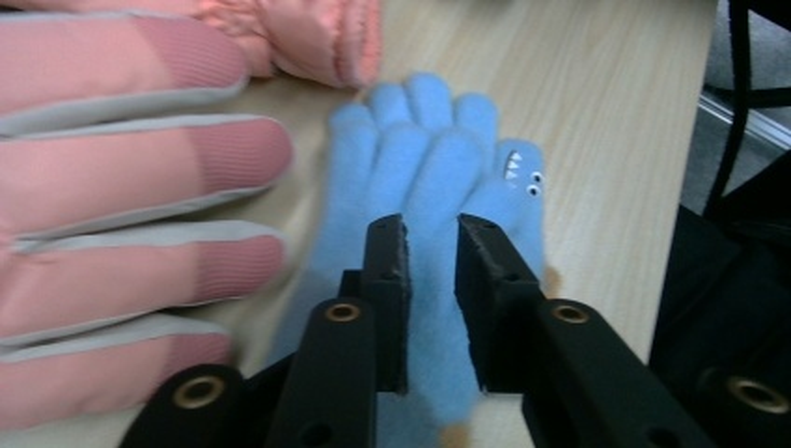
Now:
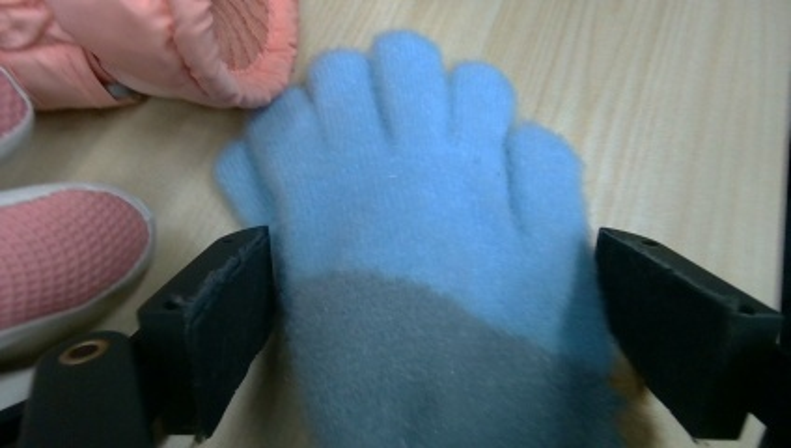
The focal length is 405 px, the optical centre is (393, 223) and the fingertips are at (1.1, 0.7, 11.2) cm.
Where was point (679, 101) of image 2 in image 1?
[621, 123]
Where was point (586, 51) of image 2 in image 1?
[564, 83]
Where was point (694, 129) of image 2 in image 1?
[629, 142]
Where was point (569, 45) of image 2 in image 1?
[553, 77]
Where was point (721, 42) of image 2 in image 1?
[652, 89]
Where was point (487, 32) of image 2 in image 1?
[499, 62]
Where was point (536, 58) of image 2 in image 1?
[530, 83]
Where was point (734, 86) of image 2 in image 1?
[657, 119]
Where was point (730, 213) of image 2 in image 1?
[645, 197]
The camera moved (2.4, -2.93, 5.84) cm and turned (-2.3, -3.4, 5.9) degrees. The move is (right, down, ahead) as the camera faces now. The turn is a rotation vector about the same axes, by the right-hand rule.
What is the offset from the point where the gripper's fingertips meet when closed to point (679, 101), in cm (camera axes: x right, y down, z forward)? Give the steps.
In image 1: (621, 123)
Lens distortion: small
Corrected for the turn = (621, 123) rotated by (2.3, 3.4, -5.9) degrees = (644, 76)
Parallax in x = 644 − 679 = -35 px
Pixels from centre = 644 − 393 = 251 px
Depth = (focal length × move right − pixels from centre × move ahead) ÷ parallax = (405 × 2.4 − 251 × 5.84) ÷ (-35) = (972 − 1465.84) ÷ (-35) = -493.84 ÷ (-35) = 14.1 cm
Right of the camera ≈ 10.1 cm
Down from the camera ≈ -4.3 cm
Offset = (right, down, depth) − fingertips = (10.1, -4.3, 14.1) − (1.1, 0.7, 11.2) = (9.0, -5.0, 2.9) cm
Between the fingers? no
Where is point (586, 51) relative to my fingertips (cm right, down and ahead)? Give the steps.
In image 1: (564, 83)
Lens distortion: small
Corrected for the turn = (564, 83) rotated by (2.3, 3.4, -5.9) degrees = (579, 42)
Parallax in y = 42 − 51 = -9 px, too small to triangulate
Depth by eye ≈ 13.8 cm
Right of the camera = (x − centre x) × depth ÷ focal length = (586 − 393) × 13.8 ÷ 405 = 6.6 cm
Down from the camera = (y − centre y) × depth ÷ focal length = (51 − 223) × 13.8 ÷ 405 = -5.9 cm
Offset = (right, down, depth) − fingertips = (6.6, -5.9, 13.8) − (1.1, 0.7, 11.2) = (5.5, -6.6, 2.6) cm
Between the fingers? no
